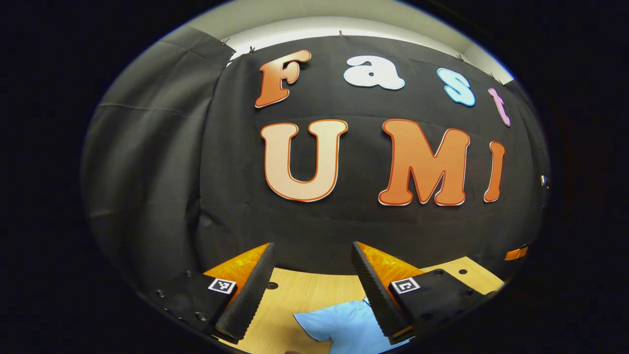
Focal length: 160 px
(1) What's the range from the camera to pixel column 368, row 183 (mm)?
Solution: 492 millimetres.
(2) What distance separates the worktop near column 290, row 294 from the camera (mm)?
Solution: 437 millimetres.
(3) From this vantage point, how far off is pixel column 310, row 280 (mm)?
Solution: 546 millimetres.
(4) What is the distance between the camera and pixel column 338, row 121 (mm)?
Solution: 503 millimetres.
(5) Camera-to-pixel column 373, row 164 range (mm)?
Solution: 482 millimetres.
